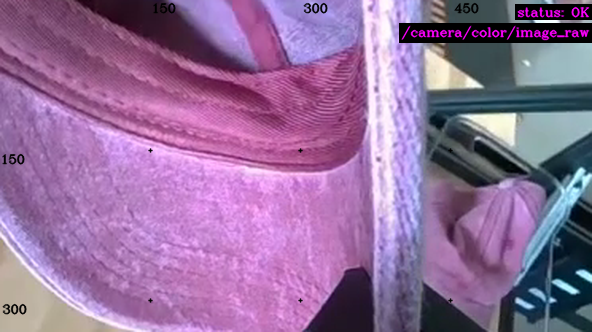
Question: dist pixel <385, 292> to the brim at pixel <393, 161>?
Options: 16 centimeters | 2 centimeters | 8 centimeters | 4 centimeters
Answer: 2 centimeters

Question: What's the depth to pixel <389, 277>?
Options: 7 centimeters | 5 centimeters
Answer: 7 centimeters

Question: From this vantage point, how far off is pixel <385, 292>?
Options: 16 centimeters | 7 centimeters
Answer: 7 centimeters

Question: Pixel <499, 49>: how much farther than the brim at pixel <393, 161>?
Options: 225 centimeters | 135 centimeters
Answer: 225 centimeters

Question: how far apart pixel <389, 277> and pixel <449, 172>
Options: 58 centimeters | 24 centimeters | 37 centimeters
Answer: 58 centimeters

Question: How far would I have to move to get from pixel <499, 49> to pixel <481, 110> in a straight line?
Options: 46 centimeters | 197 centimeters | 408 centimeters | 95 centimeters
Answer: 197 centimeters

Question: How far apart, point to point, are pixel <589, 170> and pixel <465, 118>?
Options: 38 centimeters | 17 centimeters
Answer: 17 centimeters

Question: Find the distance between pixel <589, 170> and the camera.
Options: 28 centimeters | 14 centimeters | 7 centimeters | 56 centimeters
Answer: 56 centimeters

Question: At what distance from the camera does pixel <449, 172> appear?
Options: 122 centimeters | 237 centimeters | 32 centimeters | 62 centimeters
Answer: 62 centimeters

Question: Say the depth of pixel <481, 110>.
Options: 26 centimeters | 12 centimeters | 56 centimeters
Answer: 56 centimeters

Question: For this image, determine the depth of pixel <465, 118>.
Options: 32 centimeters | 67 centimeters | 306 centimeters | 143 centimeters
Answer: 67 centimeters

